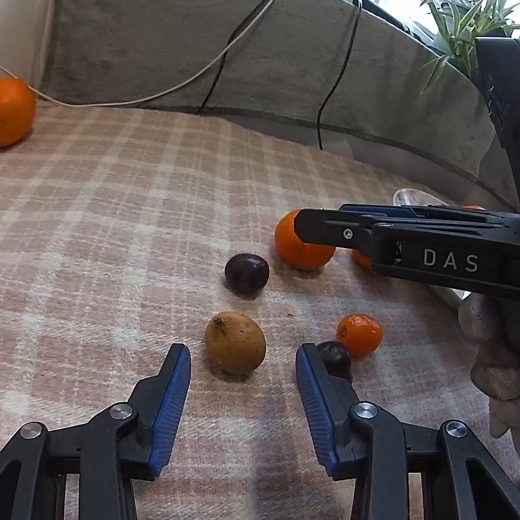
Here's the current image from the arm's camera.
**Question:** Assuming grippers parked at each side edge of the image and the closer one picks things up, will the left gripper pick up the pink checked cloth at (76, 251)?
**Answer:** yes

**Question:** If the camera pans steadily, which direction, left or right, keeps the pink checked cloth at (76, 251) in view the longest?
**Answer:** left

